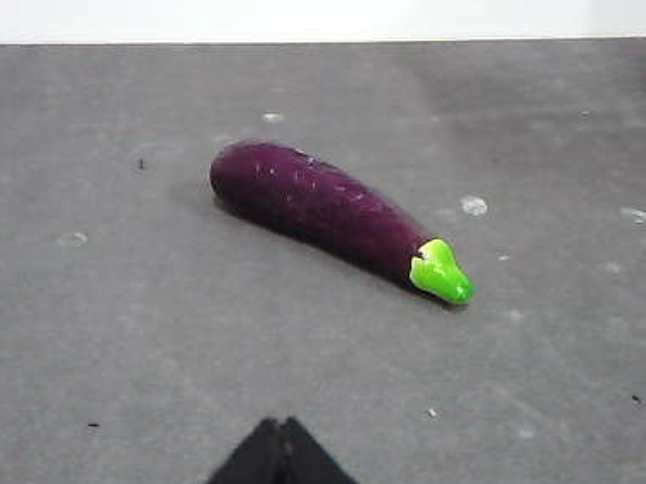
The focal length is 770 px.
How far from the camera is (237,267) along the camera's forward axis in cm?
39.8

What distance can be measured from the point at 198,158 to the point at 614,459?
323 millimetres

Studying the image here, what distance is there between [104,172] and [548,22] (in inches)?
19.51

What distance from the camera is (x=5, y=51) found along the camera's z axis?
0.703m

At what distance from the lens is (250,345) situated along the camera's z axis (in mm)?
342

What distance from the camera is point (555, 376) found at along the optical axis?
334 mm

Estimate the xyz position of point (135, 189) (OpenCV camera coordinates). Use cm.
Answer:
(-11.6, -3.3, 47.2)

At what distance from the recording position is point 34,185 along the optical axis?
469mm

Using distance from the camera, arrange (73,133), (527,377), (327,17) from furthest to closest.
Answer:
(327,17) > (73,133) > (527,377)

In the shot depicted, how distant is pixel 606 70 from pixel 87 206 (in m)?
0.474

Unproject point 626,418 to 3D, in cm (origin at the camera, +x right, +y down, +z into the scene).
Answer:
(12.1, 7.1, 31.3)

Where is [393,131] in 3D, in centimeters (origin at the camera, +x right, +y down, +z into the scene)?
(5.1, -8.0, 56.8)

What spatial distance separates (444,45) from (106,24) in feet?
1.046

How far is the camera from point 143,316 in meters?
0.357

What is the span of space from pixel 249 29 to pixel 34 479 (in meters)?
0.559

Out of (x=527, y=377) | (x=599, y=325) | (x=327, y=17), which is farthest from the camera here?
(x=327, y=17)

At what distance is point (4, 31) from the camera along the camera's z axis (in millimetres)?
714

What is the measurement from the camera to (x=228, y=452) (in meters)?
0.285

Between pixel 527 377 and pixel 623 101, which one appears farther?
pixel 623 101

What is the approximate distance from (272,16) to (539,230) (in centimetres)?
40.1

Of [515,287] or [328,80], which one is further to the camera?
[328,80]

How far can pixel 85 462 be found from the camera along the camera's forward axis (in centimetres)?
27.7

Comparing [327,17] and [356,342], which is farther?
[327,17]
